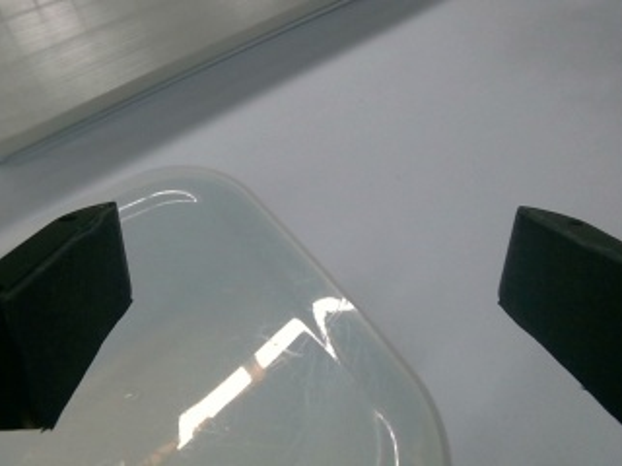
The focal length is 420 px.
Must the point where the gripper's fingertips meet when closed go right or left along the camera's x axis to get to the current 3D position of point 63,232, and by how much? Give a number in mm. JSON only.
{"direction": "left", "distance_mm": 50}

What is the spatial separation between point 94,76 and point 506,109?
0.247 metres

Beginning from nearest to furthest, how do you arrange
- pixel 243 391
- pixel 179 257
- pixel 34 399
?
pixel 34 399
pixel 243 391
pixel 179 257

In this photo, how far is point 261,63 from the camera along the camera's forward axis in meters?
0.278

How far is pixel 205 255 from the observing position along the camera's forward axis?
0.192 m

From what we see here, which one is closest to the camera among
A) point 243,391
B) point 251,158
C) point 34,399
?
point 34,399

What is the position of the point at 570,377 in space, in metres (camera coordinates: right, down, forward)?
(0.100, 0.056, 0.168)

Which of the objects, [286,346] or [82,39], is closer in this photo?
[286,346]

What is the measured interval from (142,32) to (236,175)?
13.5 centimetres

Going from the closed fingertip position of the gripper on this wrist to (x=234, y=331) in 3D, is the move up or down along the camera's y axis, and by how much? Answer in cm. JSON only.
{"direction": "down", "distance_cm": 3.8}

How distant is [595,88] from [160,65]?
273 mm

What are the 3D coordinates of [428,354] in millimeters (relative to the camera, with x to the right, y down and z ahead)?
(46, 48, 170)

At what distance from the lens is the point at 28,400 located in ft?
0.207

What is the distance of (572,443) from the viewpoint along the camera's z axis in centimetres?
15.5

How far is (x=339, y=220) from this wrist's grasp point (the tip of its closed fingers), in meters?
0.095

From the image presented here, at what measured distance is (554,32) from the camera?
0.312 metres

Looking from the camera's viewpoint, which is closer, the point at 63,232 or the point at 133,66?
the point at 63,232

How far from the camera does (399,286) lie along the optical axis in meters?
0.187

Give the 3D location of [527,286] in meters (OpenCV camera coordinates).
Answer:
(0.045, 0.011, 0.090)

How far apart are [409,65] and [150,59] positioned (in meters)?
0.166

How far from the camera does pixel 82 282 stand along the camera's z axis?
0.076 m

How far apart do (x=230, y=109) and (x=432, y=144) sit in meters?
0.119

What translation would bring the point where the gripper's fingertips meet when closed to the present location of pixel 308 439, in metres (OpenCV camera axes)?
(-0.004, 0.072, 0.038)

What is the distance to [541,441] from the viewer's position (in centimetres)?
15.4

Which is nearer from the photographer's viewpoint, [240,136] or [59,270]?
[59,270]

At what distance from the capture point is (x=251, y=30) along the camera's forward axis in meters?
0.279

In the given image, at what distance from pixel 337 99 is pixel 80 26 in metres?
0.180
